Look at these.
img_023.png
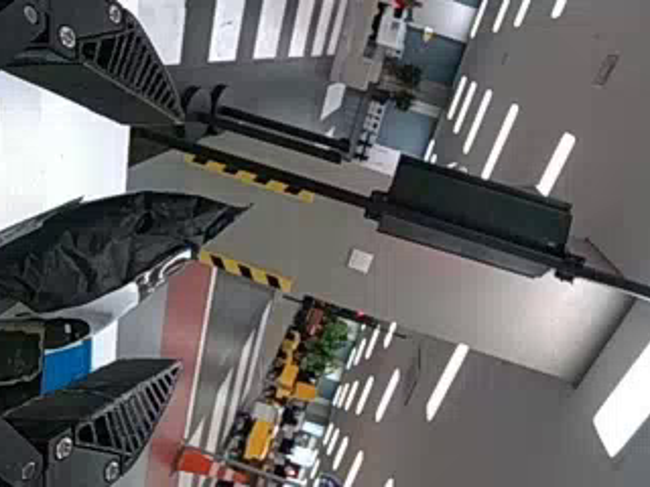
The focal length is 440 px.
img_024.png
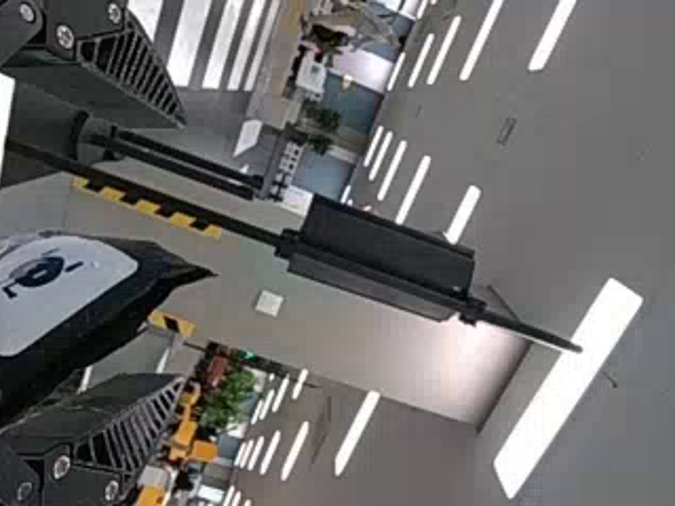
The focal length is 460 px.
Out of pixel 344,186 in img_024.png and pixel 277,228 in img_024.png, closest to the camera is pixel 277,228 in img_024.png.
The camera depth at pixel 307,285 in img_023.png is 2.8m.
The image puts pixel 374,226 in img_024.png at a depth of 1.8m.
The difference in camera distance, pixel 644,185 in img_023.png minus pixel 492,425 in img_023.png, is -1.0m.
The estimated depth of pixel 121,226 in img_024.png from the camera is 2.4m.
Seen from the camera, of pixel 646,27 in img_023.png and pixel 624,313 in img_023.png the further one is pixel 646,27 in img_023.png.
